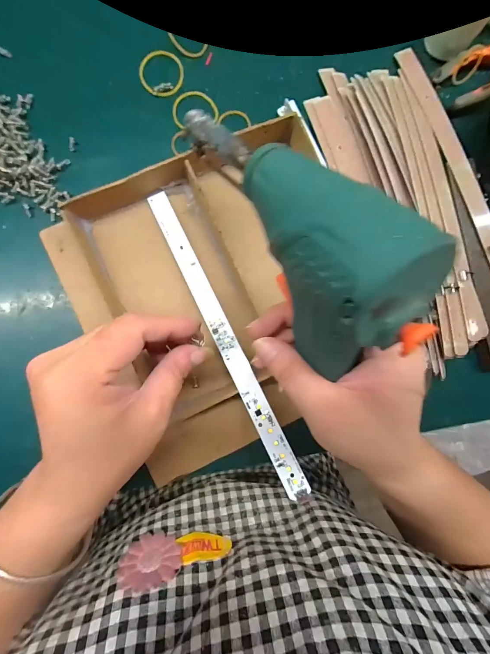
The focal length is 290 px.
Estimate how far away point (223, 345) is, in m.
0.239
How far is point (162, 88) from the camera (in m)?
0.274
